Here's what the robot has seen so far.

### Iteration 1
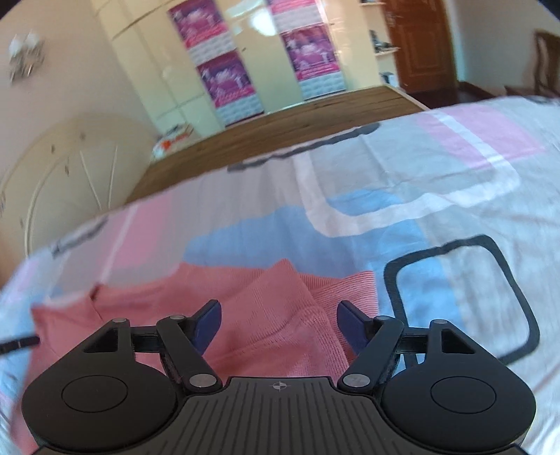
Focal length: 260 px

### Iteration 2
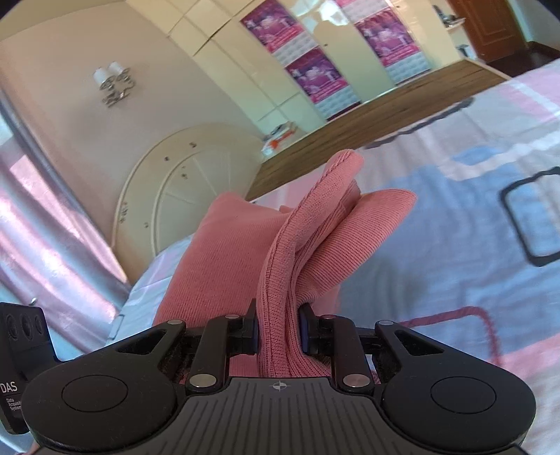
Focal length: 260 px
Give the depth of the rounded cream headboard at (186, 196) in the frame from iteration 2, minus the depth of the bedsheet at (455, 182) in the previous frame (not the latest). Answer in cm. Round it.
127 centimeters
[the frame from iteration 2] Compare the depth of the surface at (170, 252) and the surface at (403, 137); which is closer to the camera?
The surface at (403, 137)
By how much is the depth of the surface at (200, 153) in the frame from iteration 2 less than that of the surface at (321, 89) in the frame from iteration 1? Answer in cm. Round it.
31 centimeters
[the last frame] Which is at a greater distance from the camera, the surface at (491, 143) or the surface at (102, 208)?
The surface at (102, 208)
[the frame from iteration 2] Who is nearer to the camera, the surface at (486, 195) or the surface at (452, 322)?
The surface at (452, 322)
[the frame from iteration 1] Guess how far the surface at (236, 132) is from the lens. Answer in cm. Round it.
Approximately 175 centimeters
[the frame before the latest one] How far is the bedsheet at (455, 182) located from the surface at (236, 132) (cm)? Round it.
Approximately 176 centimeters
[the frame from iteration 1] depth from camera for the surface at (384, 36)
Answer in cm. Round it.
Approximately 193 centimeters
